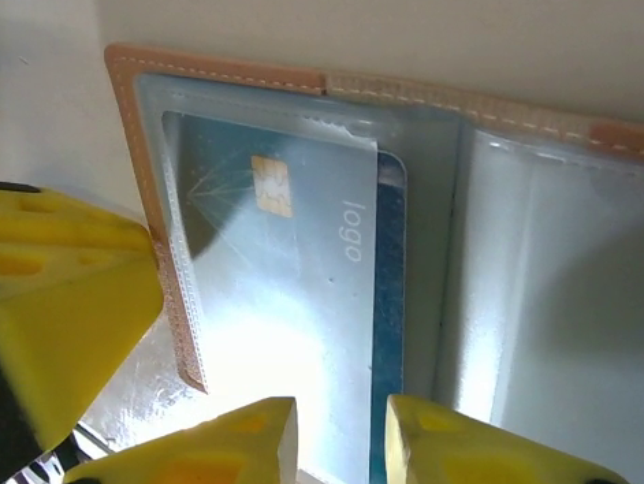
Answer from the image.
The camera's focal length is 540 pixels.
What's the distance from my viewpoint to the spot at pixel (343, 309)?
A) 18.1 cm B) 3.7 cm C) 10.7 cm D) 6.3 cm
C)
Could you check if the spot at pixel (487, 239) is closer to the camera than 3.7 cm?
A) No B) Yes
A)
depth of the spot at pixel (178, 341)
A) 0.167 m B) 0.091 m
A)
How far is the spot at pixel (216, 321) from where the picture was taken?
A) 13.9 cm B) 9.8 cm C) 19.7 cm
A)
